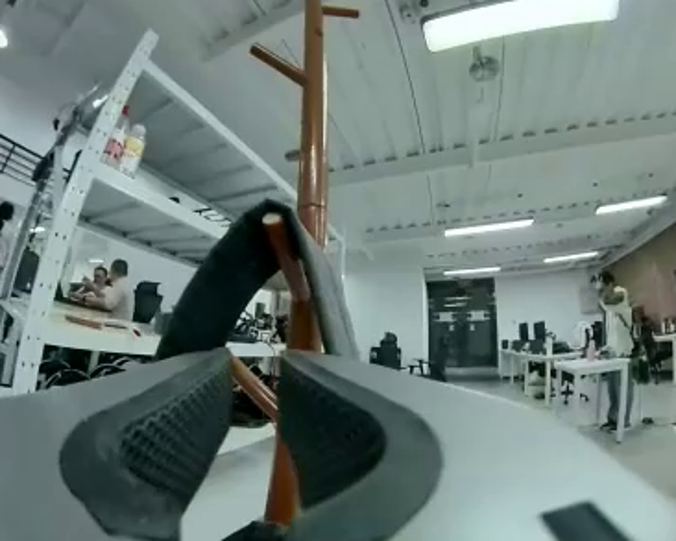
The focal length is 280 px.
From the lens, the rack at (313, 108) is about 30 centimetres away.
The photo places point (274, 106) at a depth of 208 centimetres.
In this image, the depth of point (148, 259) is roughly 325 centimetres.
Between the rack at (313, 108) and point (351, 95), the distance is 212 centimetres.
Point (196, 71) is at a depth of 157 centimetres.
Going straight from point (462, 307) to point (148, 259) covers 616 centimetres.
